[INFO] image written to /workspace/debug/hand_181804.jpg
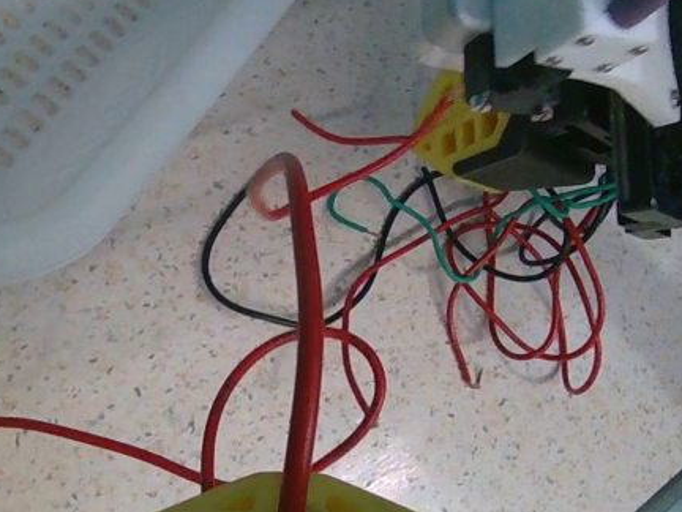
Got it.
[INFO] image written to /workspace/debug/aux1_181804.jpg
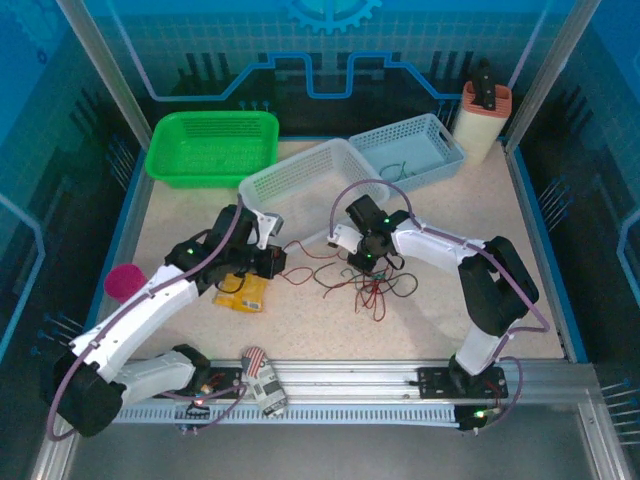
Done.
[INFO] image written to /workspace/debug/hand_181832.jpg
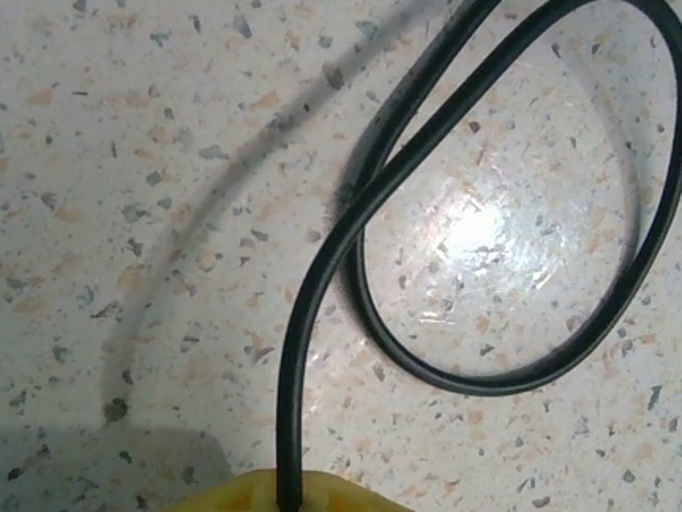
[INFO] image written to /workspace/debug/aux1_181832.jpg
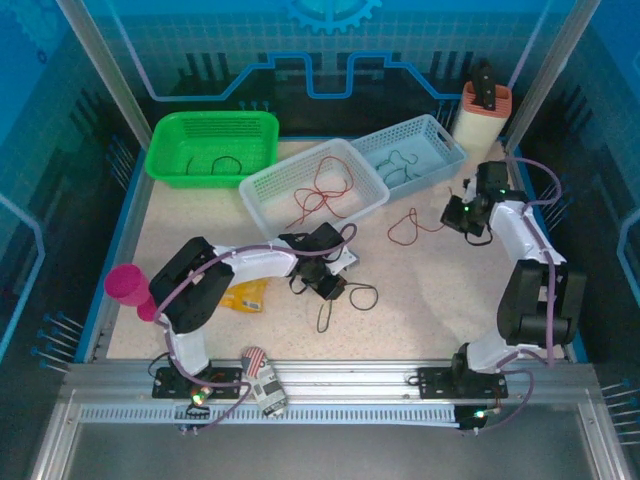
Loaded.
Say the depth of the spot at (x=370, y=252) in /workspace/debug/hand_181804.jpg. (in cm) 30.7
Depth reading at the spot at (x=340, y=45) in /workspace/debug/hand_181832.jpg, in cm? 10.0
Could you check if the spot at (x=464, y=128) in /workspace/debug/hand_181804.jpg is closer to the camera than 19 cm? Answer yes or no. No.
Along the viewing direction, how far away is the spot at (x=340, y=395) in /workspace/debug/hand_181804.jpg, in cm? 28.5
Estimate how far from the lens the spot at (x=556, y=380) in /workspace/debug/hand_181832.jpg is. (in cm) 12.4
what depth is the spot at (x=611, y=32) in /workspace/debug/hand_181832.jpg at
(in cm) 12.2
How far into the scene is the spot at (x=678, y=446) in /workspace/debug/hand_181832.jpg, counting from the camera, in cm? 13.9
